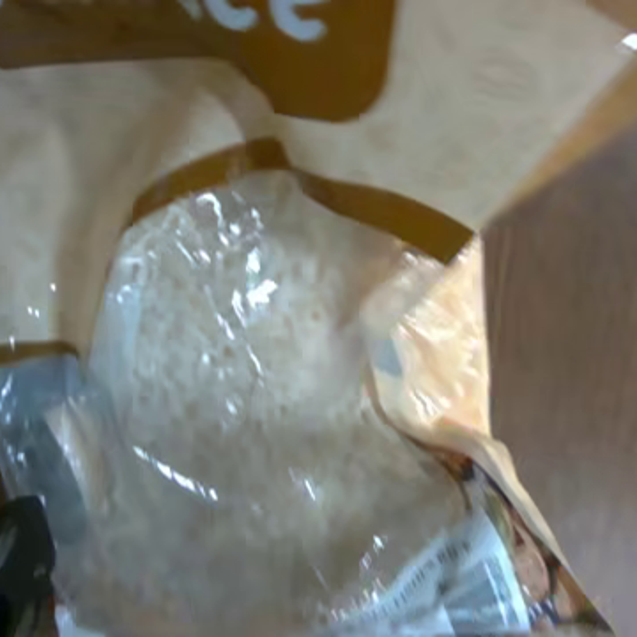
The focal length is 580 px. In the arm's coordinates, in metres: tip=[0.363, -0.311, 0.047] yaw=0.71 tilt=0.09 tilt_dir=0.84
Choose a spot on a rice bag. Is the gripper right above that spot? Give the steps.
Rice bag: pixel (252, 337)
Going straight down, the gripper lands at: (342, 430)
Offset right in the image ≈ -0.017 m
Offset up in the image ≈ 0.024 m
Image right, in the arm's axes = (cos(yaw), sin(yaw)) = (cos(0.71), sin(0.71)) = (0.758, 0.652)
Image up, in the arm's axes = (-sin(yaw), cos(yaw)) = (-0.652, 0.758)
Move = offset right × image right + offset up × image up = -0.017 × (0.758, 0.652) + 0.024 × (-0.652, 0.758) = (-0.029, 0.007) m
Target = tip + move = (0.363, -0.311) + (-0.029, 0.007) = (0.334, -0.304) m
Length of the move = √((-0.029)² + 0.007²) = 0.030 m
Lined up (within 0.02 m)? 0.030 ≥ 0.02, so no
